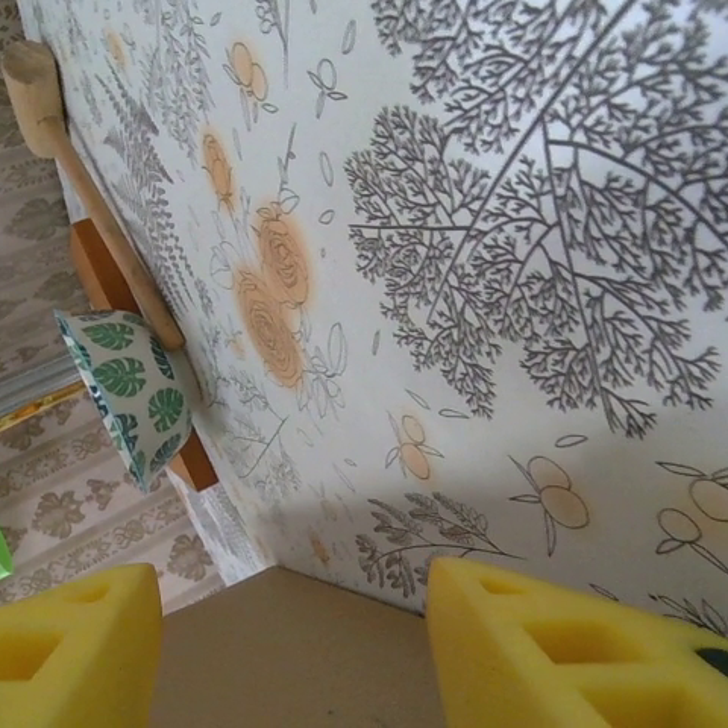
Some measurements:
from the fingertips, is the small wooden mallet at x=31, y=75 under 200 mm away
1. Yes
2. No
2.
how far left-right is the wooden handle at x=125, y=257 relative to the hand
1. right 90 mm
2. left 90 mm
2.
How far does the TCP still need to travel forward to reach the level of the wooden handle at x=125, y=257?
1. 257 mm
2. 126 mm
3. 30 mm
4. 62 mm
1.
